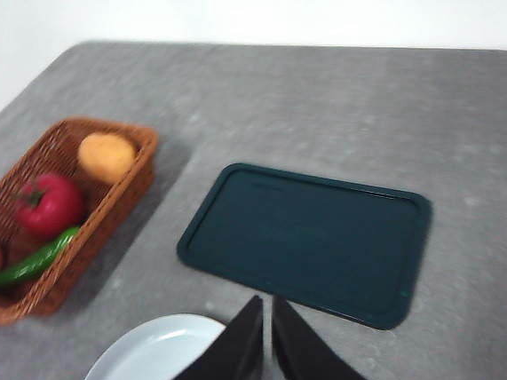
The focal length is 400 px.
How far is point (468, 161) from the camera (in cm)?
47.7
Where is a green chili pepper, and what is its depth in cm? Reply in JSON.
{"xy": [36, 262], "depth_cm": 48.0}
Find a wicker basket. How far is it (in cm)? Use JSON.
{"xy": [40, 296], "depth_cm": 41.7}
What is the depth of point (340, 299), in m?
0.40
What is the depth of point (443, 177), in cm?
47.1
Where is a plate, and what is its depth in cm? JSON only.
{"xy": [140, 363], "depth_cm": 40.7}
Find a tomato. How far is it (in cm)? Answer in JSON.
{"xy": [50, 206], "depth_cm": 49.2}
